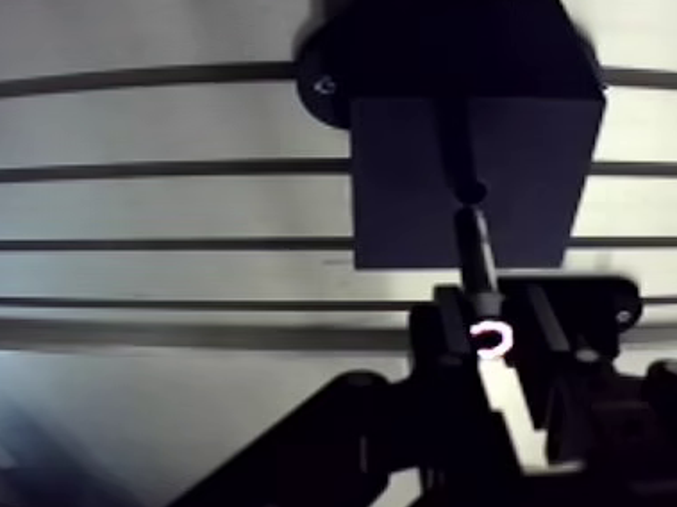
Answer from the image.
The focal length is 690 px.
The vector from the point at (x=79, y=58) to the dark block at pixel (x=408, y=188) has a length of 14.6 cm.
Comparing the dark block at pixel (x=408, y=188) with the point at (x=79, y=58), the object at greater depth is the point at (x=79, y=58).
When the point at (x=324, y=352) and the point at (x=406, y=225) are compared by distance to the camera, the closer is the point at (x=406, y=225).
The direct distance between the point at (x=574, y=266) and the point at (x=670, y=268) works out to 5.8 cm.
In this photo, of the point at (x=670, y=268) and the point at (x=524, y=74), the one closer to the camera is the point at (x=524, y=74).
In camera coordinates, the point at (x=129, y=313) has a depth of 38.5 cm.
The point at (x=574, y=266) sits 34.3 cm from the camera.
